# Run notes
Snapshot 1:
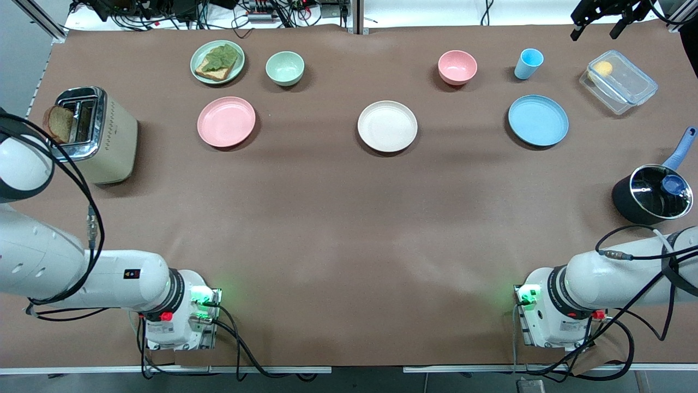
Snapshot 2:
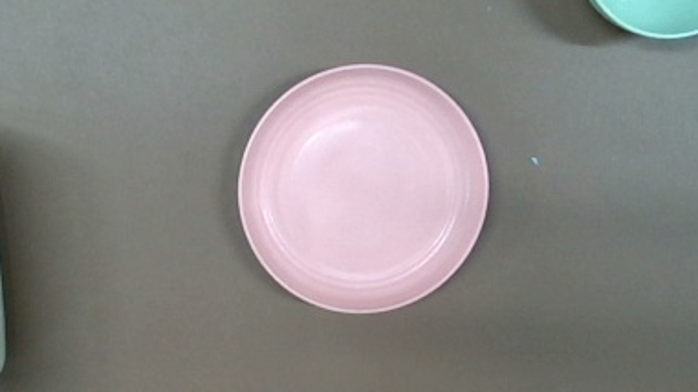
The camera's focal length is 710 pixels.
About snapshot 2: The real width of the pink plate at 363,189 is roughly 203mm.
